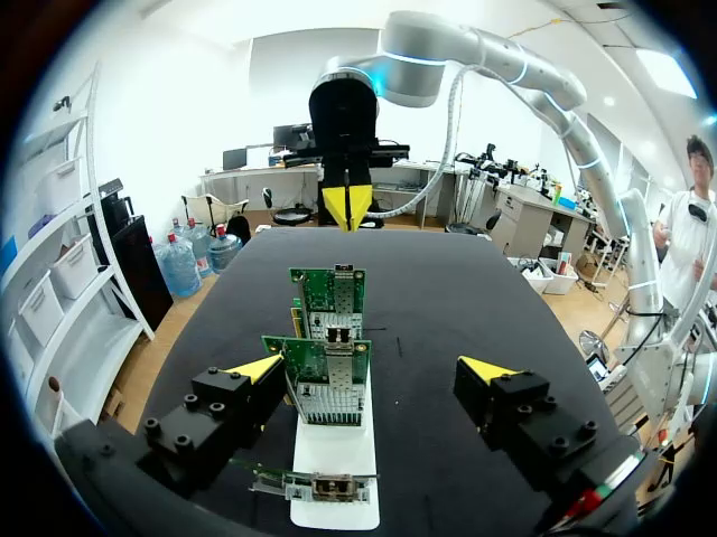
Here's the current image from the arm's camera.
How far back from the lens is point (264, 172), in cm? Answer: around 202.6cm
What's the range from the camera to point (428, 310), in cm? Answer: around 38.4cm
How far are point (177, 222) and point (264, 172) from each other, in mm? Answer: around 989mm
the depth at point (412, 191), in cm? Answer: around 251.6cm
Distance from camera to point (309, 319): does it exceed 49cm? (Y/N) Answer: N
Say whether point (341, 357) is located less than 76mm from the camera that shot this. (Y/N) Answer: N
